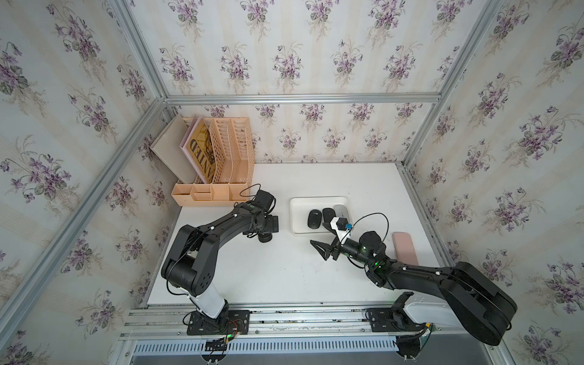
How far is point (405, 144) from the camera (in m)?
1.196
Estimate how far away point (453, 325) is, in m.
0.503
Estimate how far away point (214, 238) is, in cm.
48.0
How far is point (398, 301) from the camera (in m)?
0.681
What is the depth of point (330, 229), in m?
0.813
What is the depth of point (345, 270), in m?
0.865
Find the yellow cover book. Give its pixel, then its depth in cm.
(199, 147), 96.6 cm
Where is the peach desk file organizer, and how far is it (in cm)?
(211, 161), 106.6 cm
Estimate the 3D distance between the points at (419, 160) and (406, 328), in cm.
82.2
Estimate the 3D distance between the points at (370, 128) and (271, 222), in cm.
69.4
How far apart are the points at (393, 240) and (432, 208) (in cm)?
30.3
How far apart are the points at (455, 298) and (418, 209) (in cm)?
70.4
